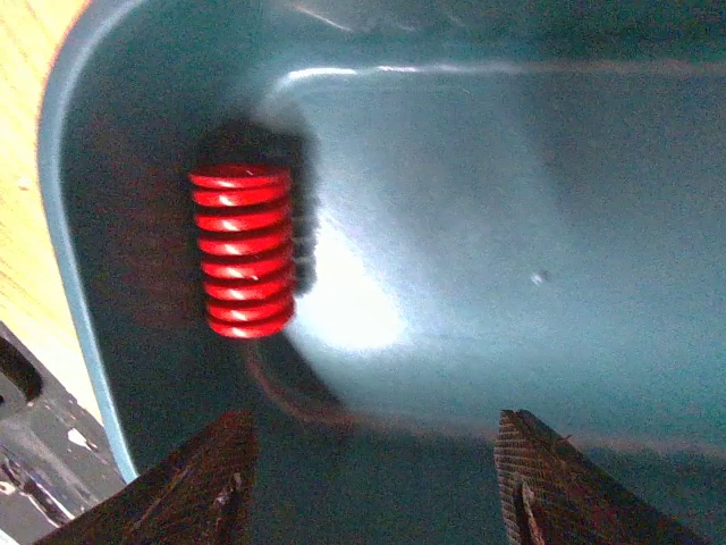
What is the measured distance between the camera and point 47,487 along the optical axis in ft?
0.774

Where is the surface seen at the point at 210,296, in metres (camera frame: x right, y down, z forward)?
(-0.051, 0.006, 0.142)

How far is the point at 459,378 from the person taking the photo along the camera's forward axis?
0.560 feet

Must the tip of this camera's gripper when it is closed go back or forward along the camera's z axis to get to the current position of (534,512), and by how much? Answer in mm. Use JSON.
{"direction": "back", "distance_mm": 19}

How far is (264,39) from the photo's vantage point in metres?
0.116

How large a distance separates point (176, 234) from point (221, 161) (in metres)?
0.029

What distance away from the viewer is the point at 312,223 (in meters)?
0.155

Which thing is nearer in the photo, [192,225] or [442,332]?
[192,225]

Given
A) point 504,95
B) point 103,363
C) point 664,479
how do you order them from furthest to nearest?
point 664,479 > point 504,95 > point 103,363

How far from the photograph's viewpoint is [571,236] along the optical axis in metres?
0.144

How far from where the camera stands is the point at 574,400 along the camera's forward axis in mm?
167

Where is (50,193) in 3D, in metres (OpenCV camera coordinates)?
(-0.067, -0.018, 0.092)

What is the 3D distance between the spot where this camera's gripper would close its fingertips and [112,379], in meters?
0.069

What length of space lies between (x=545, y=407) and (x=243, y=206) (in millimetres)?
133

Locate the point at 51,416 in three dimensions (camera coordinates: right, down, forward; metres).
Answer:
(-0.156, 0.067, 0.214)

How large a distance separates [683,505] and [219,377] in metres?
0.163

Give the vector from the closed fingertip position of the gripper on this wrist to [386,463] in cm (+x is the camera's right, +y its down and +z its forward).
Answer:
(0.5, 3.7, 7.1)

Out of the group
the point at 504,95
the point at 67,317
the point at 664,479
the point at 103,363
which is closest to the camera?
the point at 103,363

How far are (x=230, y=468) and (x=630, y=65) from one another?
0.469 ft

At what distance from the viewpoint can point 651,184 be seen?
0.134 m

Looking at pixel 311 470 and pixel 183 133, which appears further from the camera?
pixel 311 470

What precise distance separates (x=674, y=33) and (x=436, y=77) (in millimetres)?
64

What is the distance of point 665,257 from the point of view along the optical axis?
0.465 feet

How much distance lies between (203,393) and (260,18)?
0.114 meters

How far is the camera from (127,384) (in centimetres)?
11.6

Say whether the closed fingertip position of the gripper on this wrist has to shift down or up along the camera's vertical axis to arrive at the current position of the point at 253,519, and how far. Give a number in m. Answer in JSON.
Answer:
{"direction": "down", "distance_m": 0.047}
